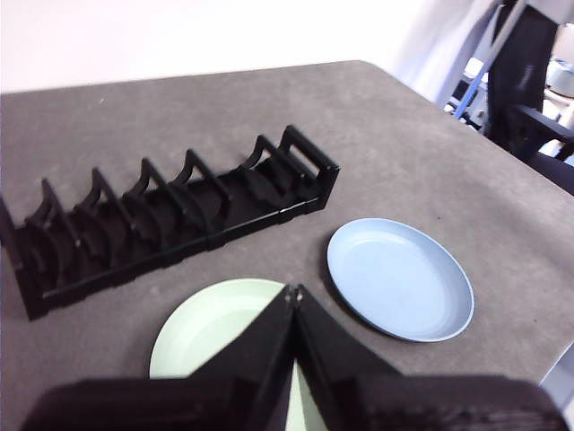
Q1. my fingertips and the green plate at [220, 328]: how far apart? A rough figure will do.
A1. ~0.32 m

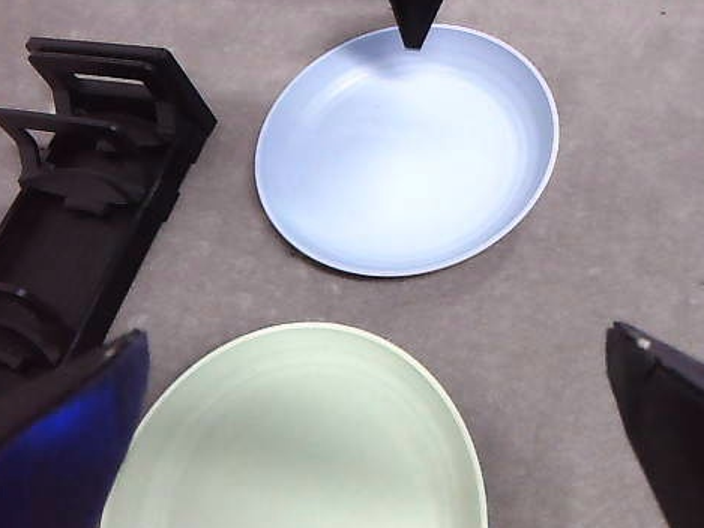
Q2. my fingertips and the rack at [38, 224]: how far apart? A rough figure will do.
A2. ~0.44 m

